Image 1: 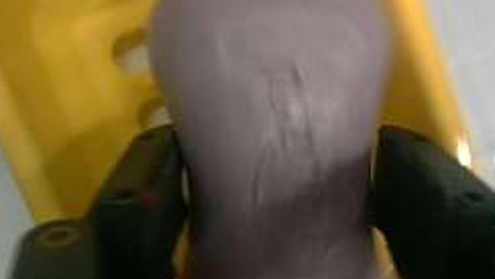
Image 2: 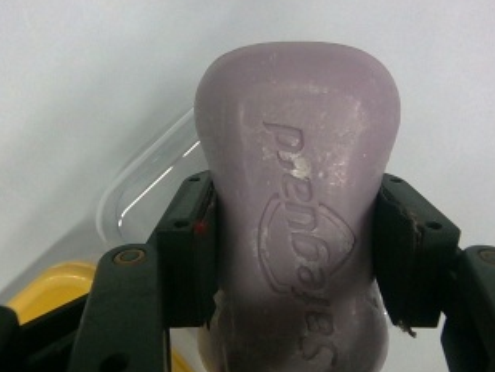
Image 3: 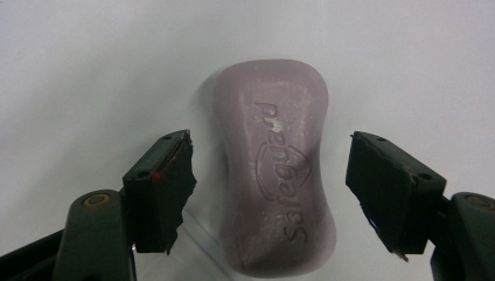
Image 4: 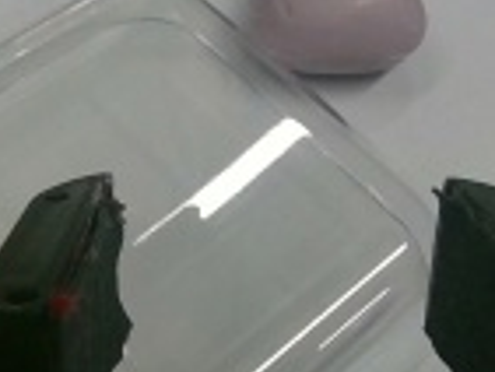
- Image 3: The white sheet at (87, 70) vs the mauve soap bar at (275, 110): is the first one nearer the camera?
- No
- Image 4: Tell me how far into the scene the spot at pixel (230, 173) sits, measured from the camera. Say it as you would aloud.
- Nine inches
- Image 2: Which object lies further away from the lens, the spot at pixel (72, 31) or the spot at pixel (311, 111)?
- The spot at pixel (72, 31)
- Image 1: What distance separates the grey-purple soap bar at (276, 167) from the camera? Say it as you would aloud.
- Three inches
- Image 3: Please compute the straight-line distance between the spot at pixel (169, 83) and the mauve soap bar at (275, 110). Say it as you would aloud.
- Two inches
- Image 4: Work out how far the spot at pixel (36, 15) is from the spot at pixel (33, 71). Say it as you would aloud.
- One inch
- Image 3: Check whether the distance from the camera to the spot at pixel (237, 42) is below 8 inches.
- Yes
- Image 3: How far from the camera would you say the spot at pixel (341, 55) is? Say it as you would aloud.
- Five inches
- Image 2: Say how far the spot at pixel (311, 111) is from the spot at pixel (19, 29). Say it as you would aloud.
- Seven inches
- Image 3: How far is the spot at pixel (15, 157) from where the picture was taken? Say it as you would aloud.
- Five inches
